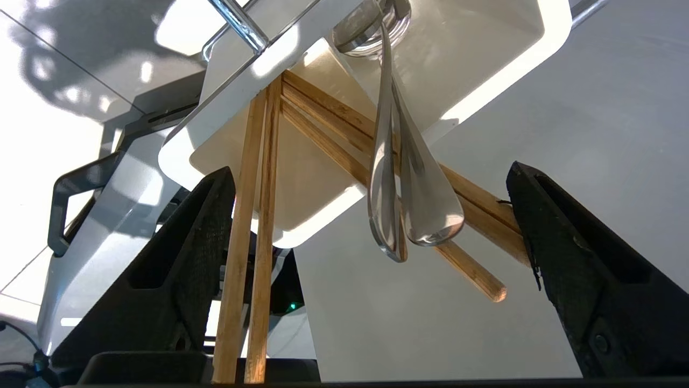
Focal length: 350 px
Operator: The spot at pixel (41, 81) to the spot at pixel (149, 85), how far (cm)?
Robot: In the real scene, the spot at pixel (41, 81) and the spot at pixel (149, 85) are separated by 17.2cm, point to point.
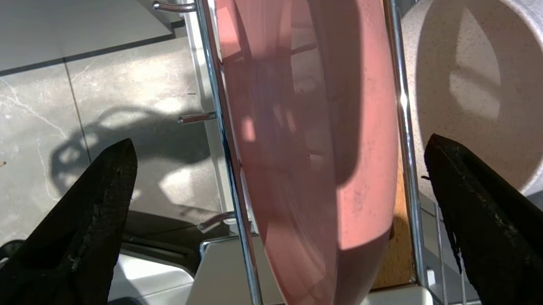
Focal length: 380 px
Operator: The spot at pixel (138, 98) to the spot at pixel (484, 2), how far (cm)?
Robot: In the real scene, the spot at pixel (138, 98) and the spot at pixel (484, 2) are separated by 70.9cm, point to point.
